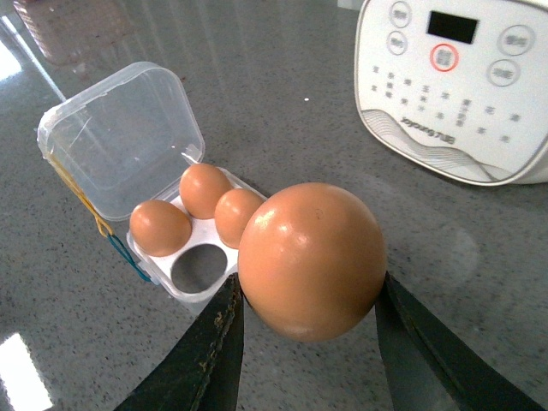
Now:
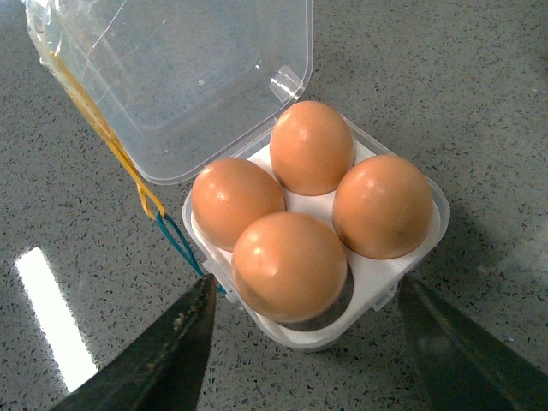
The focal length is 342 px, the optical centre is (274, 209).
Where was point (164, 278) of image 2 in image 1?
[120, 286]
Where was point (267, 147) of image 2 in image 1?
[180, 193]
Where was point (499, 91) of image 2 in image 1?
[340, 144]
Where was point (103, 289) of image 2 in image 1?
[78, 299]
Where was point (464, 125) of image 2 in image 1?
[316, 168]
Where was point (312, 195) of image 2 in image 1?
[207, 219]
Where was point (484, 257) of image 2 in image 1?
hidden
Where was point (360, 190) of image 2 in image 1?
[222, 208]
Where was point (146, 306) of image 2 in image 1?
[107, 304]
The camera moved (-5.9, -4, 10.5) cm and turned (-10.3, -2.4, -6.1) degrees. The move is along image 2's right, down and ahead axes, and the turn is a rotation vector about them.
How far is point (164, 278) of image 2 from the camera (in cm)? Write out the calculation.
In image 1: (120, 286)
Lens distortion: small
Without the rotation = (120, 286) rotated by (10.3, 2.4, 6.1) degrees = (136, 207)
Shift in y = 207 - 278 = -71 px
Pixels from centre = 207 - 209 = -2 px
Depth = (focal length * move down - pixels from centre * move ahead) / shift = (342 * (-4) - (-2) * 10.5) / (-71) = (-1368 - (-21)) / (-71) = -1347 / (-71) = 19.0 cm
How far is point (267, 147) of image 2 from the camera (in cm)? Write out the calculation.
In image 1: (180, 193)
Lens distortion: small
Without the rotation = (180, 193) rotated by (10.3, 2.4, 6.1) degrees = (198, 121)
Shift in x = 198 - 267 = -69 px
Pixels from centre = 198 - 274 = -76 px
Depth = (focal length * move right - pixels from centre * move ahead) / shift = (342 * (-5.9) - (-76) * 10.5) / (-69) = (-2017.8 - (-798)) / (-69) = -1219.8 / (-69) = 17.7 cm
